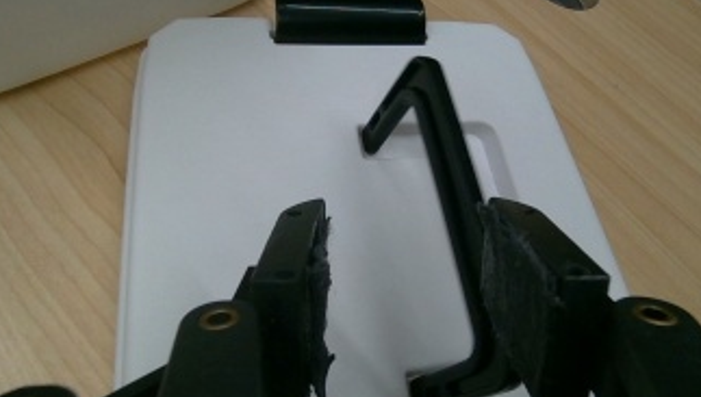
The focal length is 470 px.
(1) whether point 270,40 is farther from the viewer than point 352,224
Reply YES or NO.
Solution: YES.
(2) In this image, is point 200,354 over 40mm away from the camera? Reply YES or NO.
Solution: YES.
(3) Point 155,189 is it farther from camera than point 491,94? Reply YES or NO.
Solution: NO.
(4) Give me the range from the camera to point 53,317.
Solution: 164mm.
